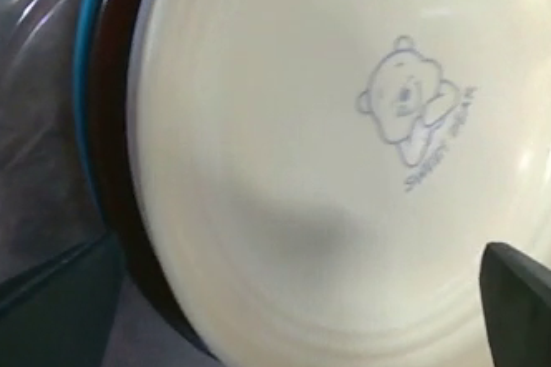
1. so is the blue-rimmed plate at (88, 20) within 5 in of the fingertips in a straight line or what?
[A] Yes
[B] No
A
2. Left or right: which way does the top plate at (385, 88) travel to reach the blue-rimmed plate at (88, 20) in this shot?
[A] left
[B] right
A
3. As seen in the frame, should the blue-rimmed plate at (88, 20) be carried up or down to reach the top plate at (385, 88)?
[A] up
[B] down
B
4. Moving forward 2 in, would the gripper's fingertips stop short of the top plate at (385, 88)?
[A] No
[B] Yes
B
